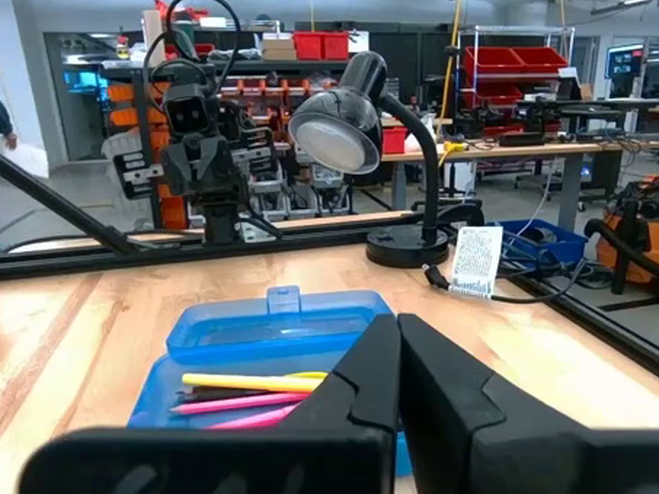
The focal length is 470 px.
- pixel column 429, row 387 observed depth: 7.4 cm
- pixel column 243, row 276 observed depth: 64.6 cm
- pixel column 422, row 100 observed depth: 344.4 cm
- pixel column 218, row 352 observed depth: 40.1 cm
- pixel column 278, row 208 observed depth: 231.4 cm
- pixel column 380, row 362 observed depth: 7.8 cm
